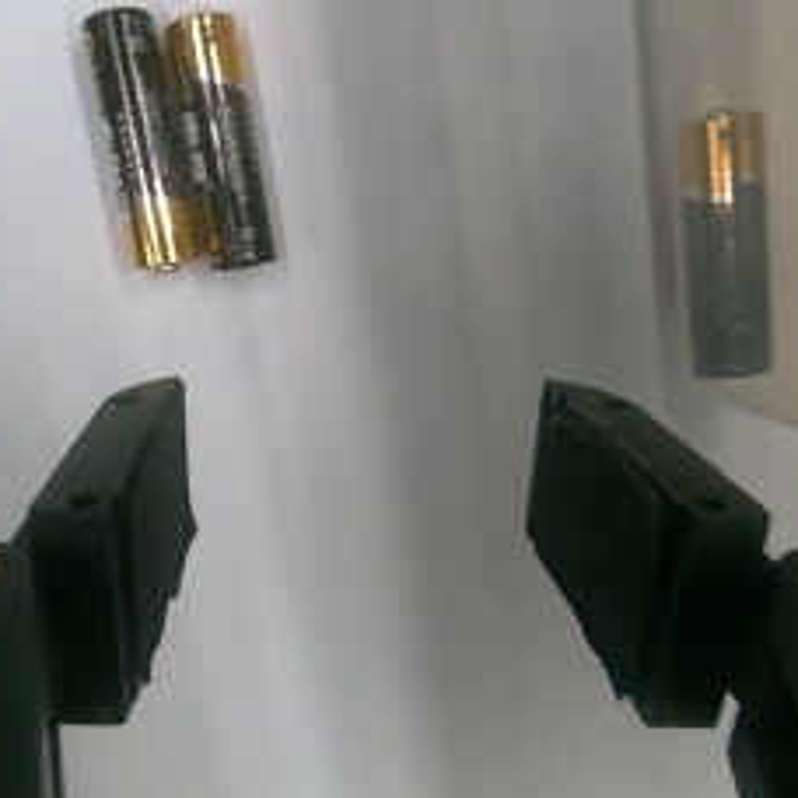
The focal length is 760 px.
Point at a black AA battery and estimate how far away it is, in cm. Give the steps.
Pixel: (726, 246)
Opposite edges: (719, 113), (731, 375)
Size in the image = sqrt((731 - 719)**2 + (375 - 113)**2) = 262 px
Physical size ~ 4.8 cm
Distance from the camera = focal length * physical size / size in the image = 760 * 4.8 / 262 = 13.9 cm
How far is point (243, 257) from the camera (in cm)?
15.4
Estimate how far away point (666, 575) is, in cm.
7.7
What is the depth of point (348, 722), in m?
0.20
